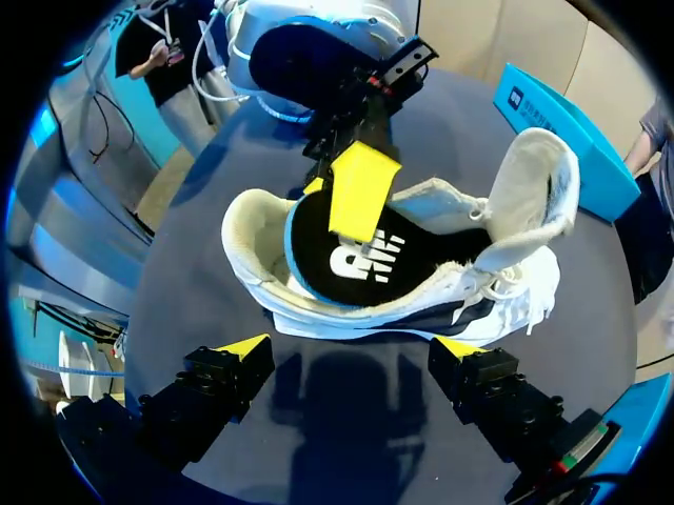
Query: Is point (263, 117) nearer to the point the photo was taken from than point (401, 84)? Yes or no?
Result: no
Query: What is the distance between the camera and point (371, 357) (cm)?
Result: 18
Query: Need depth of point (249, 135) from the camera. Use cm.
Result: 31
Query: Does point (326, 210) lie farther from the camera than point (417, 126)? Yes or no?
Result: no
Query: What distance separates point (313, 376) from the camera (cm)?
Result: 17
